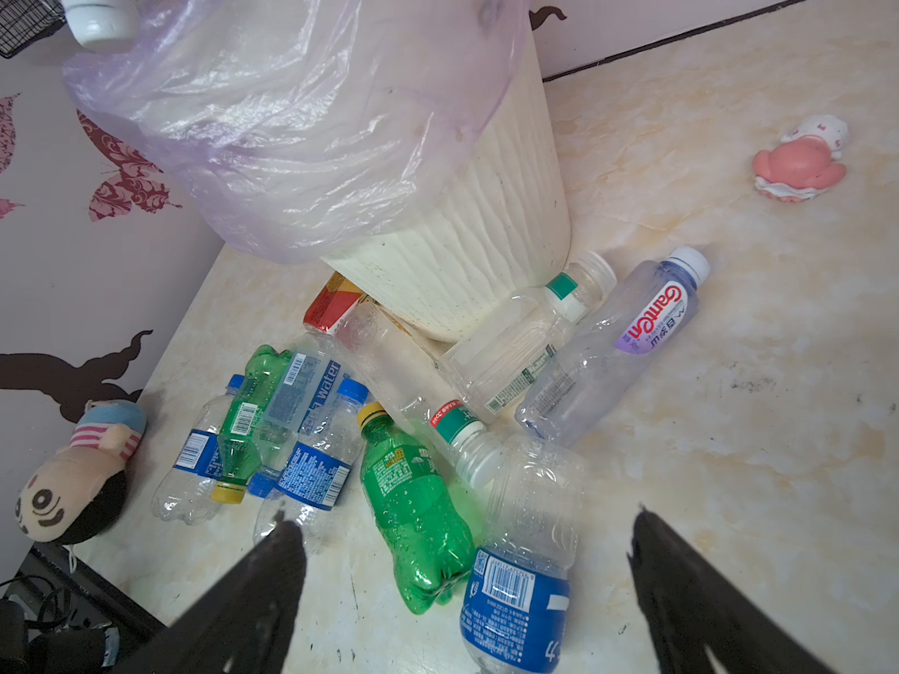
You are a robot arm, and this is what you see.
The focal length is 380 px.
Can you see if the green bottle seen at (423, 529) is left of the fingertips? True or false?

True.

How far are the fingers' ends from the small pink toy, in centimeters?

The fingertips are 37.0cm from the small pink toy.

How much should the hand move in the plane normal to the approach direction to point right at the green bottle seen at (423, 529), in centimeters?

It's 3.5cm left and 16.2cm down.

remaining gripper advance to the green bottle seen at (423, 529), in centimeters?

Approximately 12.2cm.

